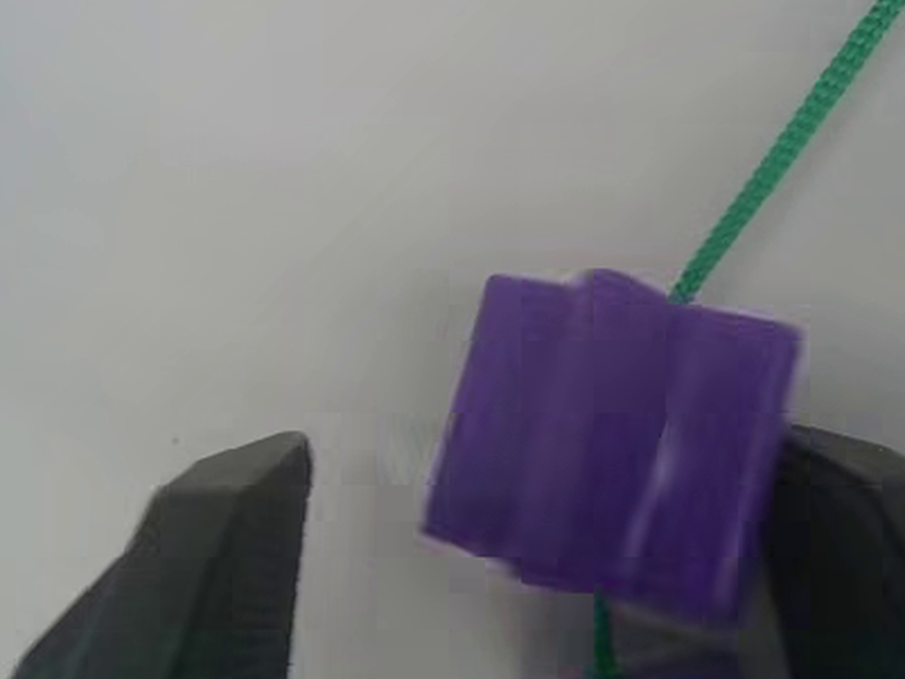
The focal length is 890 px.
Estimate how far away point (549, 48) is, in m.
0.108
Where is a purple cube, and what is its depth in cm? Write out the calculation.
Location: (617, 427)
Edges: (456, 399), (767, 476)
Size in the image = sqrt((767 - 456)^2 + (476 - 399)^2) = 320 px
Physical size: about 3.0 cm
Depth = focal length * physical size / size in the image = 890 * 3.0 / 320 = 8.3 cm
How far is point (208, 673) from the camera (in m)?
0.064
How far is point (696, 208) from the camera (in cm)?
9.7
